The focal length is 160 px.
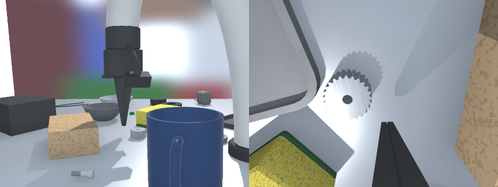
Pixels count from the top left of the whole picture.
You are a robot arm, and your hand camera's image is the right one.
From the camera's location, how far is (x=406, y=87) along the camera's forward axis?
0.413ft

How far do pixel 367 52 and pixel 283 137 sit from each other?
0.316ft

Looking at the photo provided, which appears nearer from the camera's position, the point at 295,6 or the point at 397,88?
the point at 295,6

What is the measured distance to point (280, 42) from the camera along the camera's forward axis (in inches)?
4.14

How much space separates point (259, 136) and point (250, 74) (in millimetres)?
58

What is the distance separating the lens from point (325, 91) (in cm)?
10.6

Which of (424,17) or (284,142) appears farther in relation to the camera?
(284,142)

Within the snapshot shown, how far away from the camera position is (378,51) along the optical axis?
0.373 ft

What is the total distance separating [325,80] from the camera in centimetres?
12.0

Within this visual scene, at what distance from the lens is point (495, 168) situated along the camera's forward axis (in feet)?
0.340

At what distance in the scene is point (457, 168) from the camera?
166 mm

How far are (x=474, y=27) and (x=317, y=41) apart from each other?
0.109 meters

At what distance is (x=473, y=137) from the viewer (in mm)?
124

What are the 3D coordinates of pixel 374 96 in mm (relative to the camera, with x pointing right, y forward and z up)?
(1, 128, -3)

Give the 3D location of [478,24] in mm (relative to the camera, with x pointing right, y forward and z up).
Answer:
(73, 110, 48)

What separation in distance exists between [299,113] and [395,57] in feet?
0.295
